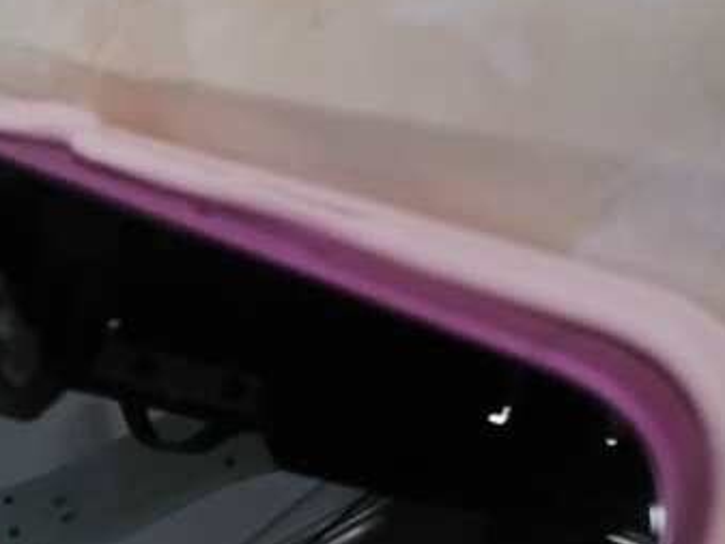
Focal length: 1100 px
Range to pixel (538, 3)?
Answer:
10.2 cm from the camera.
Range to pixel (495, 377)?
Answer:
10.5 cm from the camera.
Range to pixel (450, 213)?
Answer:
11.4 cm from the camera.
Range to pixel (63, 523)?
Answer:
16.7 cm from the camera.
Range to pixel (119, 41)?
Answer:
13.9 cm from the camera.
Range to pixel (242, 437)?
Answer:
12.8 cm from the camera.
